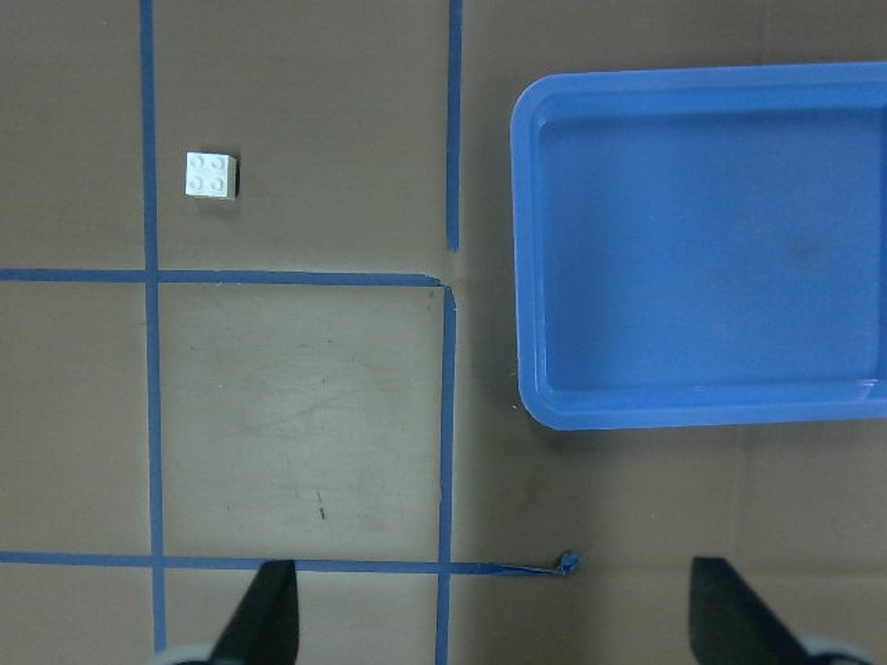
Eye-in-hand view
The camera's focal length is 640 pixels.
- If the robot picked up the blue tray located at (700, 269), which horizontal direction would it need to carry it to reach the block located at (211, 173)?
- Left.
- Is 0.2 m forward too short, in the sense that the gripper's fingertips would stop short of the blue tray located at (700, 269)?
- Yes.
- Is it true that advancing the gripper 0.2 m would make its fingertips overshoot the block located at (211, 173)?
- No.
